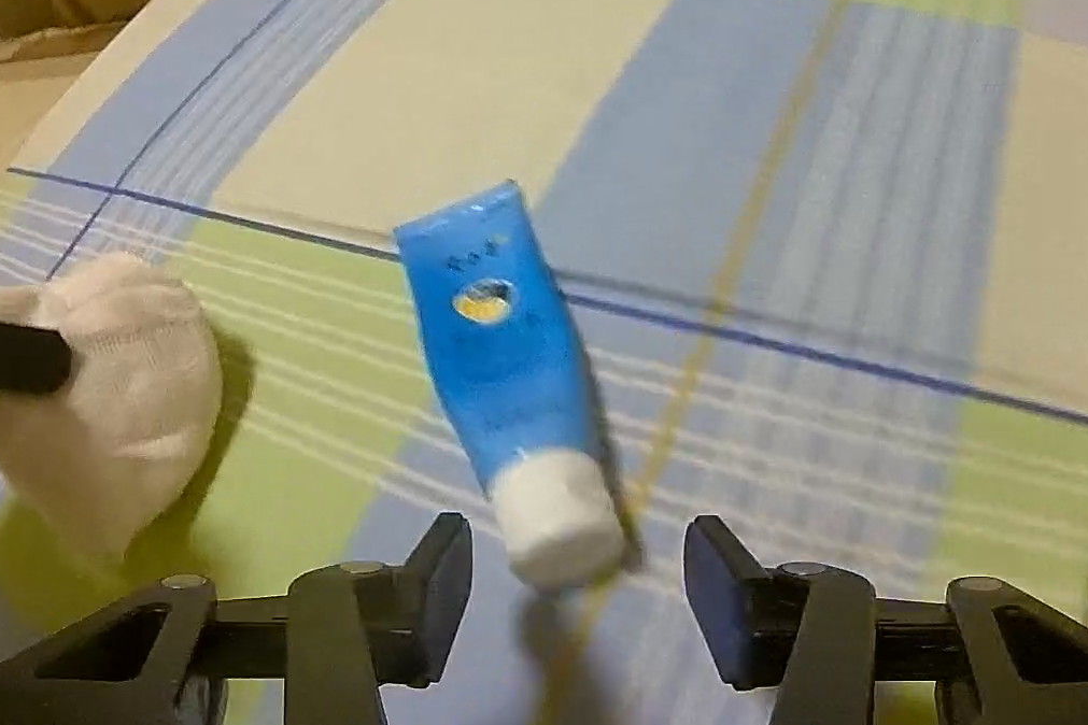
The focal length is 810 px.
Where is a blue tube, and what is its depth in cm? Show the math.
Position in the image: (502, 346)
Opposite edges: (450, 419), (585, 365)
Size in the image = √((585 − 450)² + (419 − 365)²) = 145 px
Actual size ≈ 3.9 cm
Distance from the camera = focal length × actual size ÷ size in the image = 810 × 3.9 ÷ 145 = 21.8 cm
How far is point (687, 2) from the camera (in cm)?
31.9
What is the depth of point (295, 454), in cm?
23.1
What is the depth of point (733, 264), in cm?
23.8
